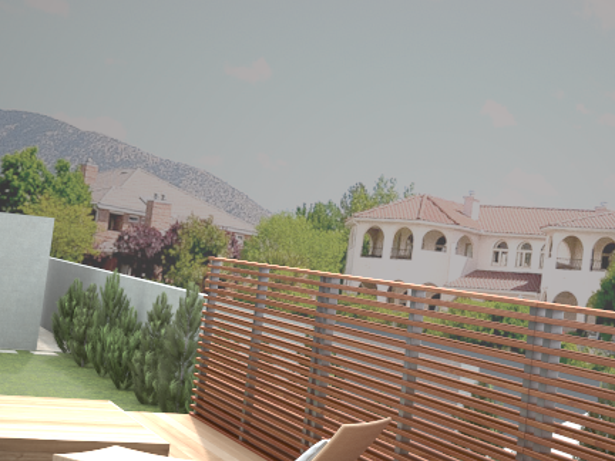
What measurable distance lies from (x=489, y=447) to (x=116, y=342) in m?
14.1

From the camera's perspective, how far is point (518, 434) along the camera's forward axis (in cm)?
748

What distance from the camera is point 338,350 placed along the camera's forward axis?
10.3 metres

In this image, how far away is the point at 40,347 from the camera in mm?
27891

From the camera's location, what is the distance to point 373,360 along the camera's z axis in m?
9.63

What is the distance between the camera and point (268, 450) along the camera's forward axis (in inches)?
459

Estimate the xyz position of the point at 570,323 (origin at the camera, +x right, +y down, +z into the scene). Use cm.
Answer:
(148, 53, 706)

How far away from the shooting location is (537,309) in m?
7.50

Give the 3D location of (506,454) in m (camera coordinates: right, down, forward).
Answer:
(1.21, 1.36, 7.72)

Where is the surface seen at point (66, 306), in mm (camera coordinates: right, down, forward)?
(-4843, 1505, 26361)

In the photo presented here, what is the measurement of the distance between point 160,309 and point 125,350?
73.9 inches

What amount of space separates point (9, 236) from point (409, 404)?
19268 millimetres

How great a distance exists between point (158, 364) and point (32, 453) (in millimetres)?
7966

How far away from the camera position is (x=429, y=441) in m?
8.60

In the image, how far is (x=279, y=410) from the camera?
11659mm

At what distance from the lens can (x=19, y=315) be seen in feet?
89.2
